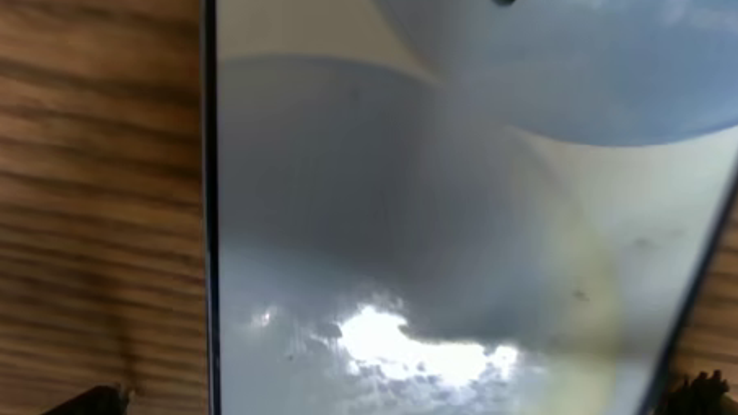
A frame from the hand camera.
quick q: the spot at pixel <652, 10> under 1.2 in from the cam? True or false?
false
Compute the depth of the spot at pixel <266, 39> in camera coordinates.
~3.1 in
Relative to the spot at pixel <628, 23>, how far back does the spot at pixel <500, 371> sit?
~0.8 in
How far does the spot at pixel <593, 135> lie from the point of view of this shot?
~3.0 in
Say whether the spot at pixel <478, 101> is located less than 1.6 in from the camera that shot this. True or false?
false
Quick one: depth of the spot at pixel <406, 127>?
~3.1 in
